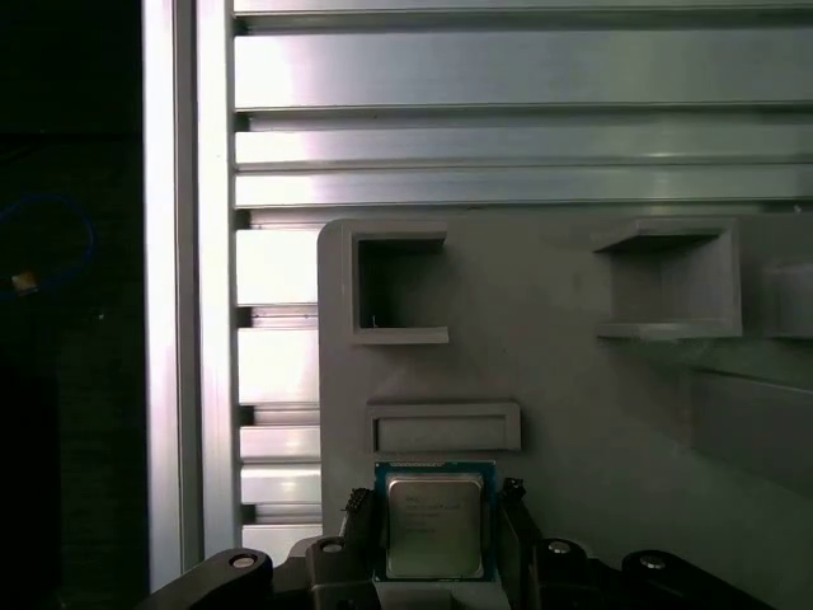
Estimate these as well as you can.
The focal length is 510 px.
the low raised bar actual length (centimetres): 5.5
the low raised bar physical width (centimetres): 1.8
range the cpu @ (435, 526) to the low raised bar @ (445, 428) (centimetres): 4.2
